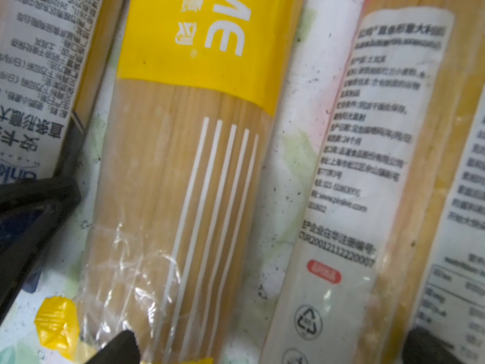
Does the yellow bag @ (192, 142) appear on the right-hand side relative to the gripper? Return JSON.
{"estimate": false}
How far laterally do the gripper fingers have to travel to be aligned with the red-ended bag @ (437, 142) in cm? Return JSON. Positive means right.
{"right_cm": 5.8}
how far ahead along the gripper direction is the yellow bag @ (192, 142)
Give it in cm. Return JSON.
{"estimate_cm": 4.3}
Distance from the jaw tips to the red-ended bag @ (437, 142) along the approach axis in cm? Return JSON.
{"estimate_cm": 2.8}
